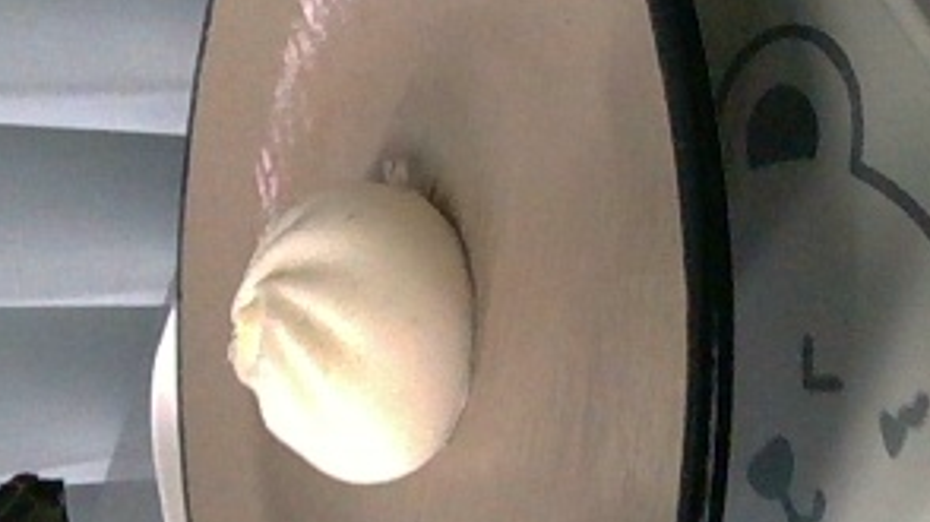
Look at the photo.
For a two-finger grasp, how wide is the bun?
about 4.6 centimetres
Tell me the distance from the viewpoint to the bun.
about 21.9 centimetres
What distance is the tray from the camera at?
about 16.5 centimetres
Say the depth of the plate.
about 21.9 centimetres
